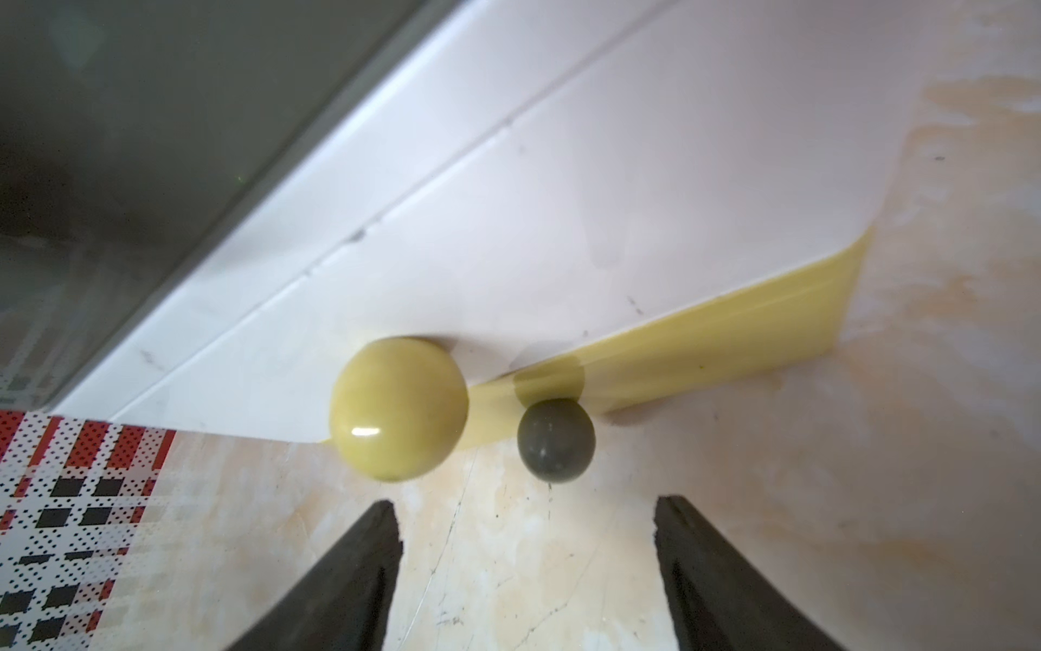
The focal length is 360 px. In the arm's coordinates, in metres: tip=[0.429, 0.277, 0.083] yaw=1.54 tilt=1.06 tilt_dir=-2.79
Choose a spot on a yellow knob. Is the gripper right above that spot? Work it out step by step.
Yellow knob: pixel (399, 408)
Going straight down, the gripper lands at: (622, 528)
Offset right in the picture ≈ -0.002 m
Offset up in the picture ≈ 0.020 m
Picture right, in the arm's axes = (cos(yaw), sin(yaw)) = (cos(1.54), sin(1.54)) = (0.031, 1.000)
Picture up, in the arm's axes = (-sin(yaw), cos(yaw)) = (-1.000, 0.031)
Move = offset right · picture right + offset up · picture up = -0.002 · (0.031, 1.000) + 0.020 · (-1.000, 0.031) = (-0.020, -0.001) m
Target = tip + move = (0.429, 0.277) + (-0.020, -0.001) = (0.409, 0.276) m
Length of the move = √((-0.020)² + (-0.001)²) = 0.02002 m
Lined up (within 0.02 m)? 0.02002 ≥ 0.02, so no
